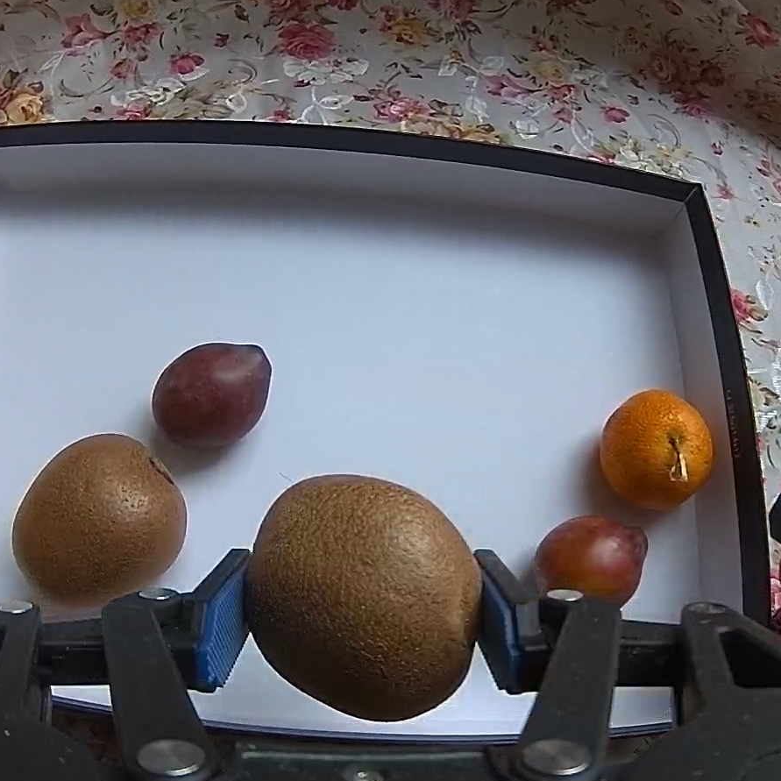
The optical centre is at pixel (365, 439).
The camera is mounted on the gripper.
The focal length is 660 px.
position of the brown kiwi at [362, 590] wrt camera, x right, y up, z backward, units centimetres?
(-0.1, -3.2, -11.3)
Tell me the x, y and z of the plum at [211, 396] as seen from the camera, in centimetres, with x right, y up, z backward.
(-5.0, 0.5, -20.8)
